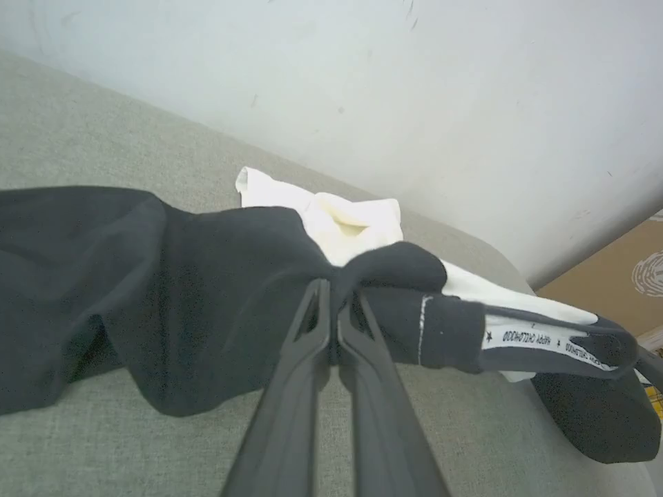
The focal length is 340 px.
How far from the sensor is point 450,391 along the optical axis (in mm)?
289

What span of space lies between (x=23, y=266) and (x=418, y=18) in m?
0.487

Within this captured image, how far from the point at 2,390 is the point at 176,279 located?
8.8 centimetres

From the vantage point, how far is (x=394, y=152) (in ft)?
1.934

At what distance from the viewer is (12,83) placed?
0.265 metres

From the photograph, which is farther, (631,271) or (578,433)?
(631,271)

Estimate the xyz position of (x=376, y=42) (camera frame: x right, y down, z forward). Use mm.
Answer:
(59, -278, 450)

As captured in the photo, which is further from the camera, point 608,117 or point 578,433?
point 608,117

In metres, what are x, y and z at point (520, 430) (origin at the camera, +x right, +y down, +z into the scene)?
(0.172, 0.167, 0.306)

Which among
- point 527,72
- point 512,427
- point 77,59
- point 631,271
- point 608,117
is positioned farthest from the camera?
point 631,271

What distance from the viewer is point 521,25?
455 mm

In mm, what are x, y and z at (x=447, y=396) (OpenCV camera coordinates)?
(96, 123, 283)

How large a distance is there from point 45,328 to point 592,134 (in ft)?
2.704

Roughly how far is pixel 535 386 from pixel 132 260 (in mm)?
386

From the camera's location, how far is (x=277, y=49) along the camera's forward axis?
43.9 cm

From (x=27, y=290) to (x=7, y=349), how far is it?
2.9cm

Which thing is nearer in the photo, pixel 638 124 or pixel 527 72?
pixel 527 72

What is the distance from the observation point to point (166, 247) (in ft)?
0.706

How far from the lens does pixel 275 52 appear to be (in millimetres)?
441

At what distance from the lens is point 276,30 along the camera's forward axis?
16.64 inches

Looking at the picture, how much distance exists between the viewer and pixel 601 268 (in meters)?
0.890

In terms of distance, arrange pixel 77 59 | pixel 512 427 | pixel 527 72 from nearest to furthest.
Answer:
1. pixel 512 427
2. pixel 77 59
3. pixel 527 72

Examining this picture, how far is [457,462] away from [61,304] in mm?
268
